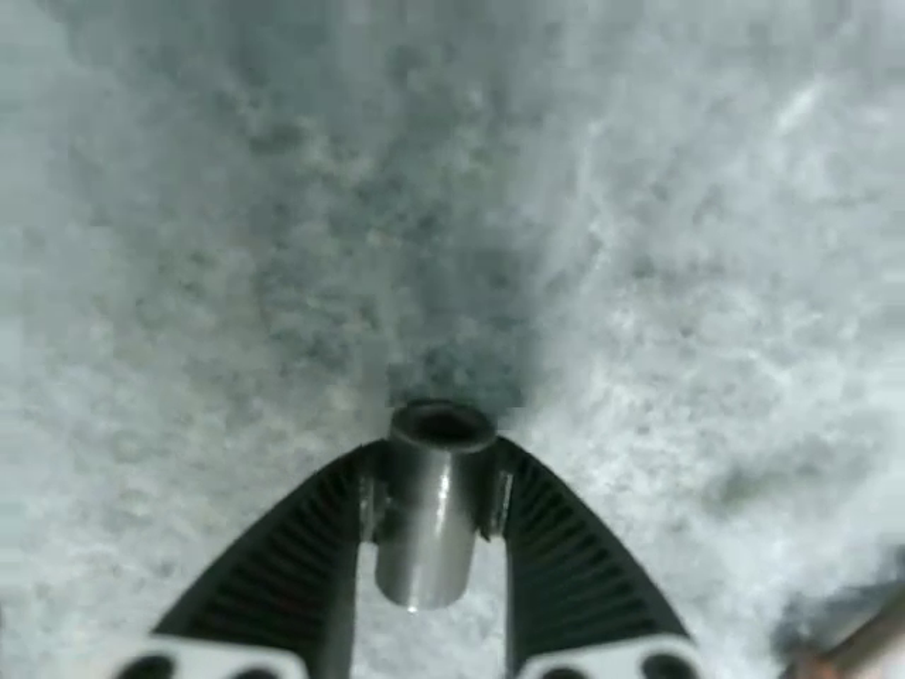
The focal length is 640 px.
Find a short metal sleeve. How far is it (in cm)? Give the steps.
Position in the image: (427, 528)
Edges: (417, 609), (442, 400)
Span in the image = √((442 - 417)² + (609 - 400)²) = 210 px
Actual span ≈ 3.8 cm
Depth = focal length × actual span / span in the image = 640 × 3.8 / 210 = 11.6 cm
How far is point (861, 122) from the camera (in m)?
0.105
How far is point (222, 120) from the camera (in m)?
0.109
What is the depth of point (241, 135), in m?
0.110
